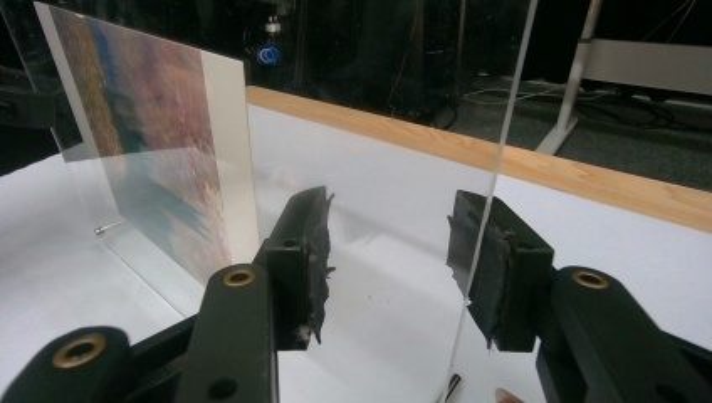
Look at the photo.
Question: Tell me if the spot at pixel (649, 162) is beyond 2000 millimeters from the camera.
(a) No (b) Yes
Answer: (a) No

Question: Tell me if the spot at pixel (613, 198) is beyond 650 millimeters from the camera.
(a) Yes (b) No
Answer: (b) No

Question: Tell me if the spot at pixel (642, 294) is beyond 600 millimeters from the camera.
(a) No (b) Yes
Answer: (a) No

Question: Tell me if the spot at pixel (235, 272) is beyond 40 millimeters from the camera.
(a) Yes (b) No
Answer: (a) Yes

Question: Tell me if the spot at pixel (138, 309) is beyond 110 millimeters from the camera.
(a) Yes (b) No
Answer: (a) Yes

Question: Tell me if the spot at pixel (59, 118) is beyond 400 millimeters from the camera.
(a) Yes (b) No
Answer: (b) No

